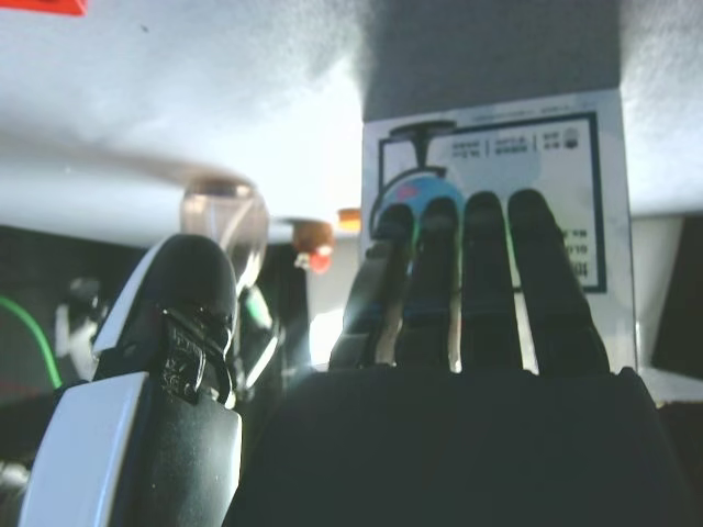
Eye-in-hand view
> the spot at pixel (x=355, y=23) or the spot at pixel (x=578, y=176) nearer to camera
The spot at pixel (x=355, y=23)
> Out of the spot at pixel (x=628, y=344) and the spot at pixel (x=514, y=146), which is closer in?
The spot at pixel (x=628, y=344)
> Any idea how far the spot at pixel (x=578, y=176) is from the spot at pixel (x=612, y=155)?
0.7 in
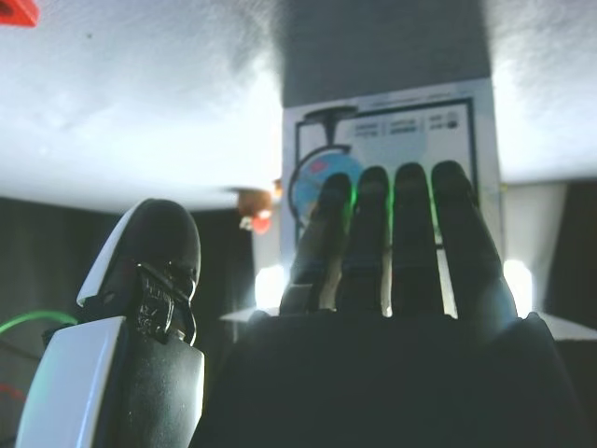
> the spot at pixel (x=498, y=225) or the spot at pixel (x=288, y=176) nearer to camera
The spot at pixel (x=498, y=225)
> Out of the spot at pixel (x=284, y=150) and the spot at pixel (x=499, y=222), which is closer in?
The spot at pixel (x=499, y=222)
> Any idea how far the spot at pixel (x=284, y=150) is from the spot at pixel (x=456, y=129)?
4.2 in
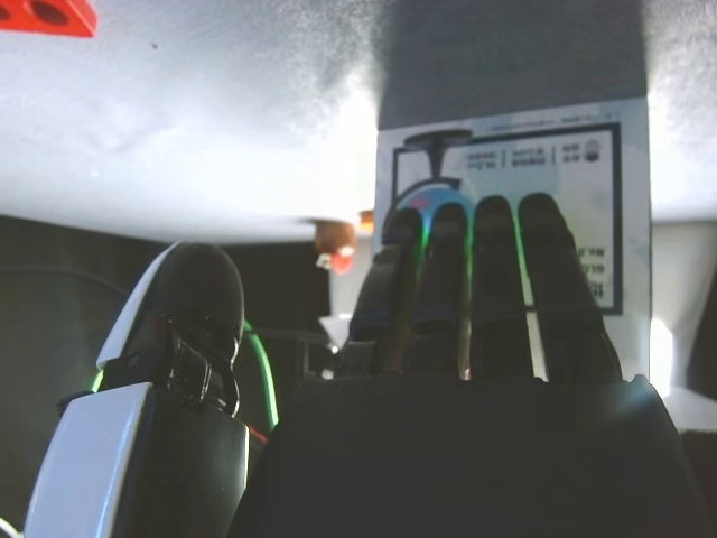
> Out of the spot at pixel (x=458, y=135) and the spot at pixel (x=634, y=333), which is closer in?
The spot at pixel (x=634, y=333)
> Any idea how far the spot at pixel (x=136, y=166) is from the spot at pixel (x=458, y=135)?
10.3 in
